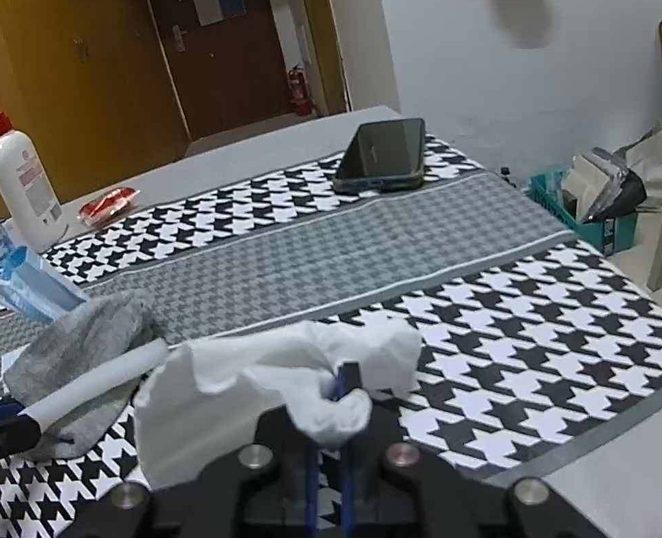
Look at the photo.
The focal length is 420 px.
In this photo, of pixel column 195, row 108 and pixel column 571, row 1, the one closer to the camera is pixel column 571, row 1.
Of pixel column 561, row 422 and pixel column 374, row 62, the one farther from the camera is pixel column 374, row 62.
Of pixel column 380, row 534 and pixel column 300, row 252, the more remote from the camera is pixel column 300, row 252.
